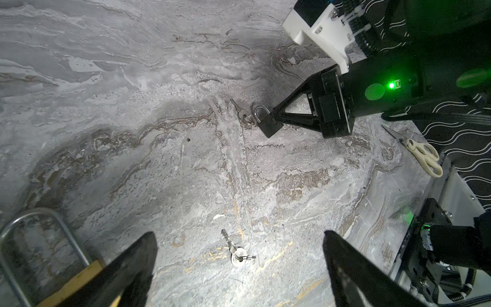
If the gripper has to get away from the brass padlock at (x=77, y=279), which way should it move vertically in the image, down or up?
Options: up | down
up
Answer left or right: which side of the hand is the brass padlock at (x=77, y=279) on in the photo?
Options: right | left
left
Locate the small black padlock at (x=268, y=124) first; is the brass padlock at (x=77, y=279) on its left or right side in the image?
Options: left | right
left
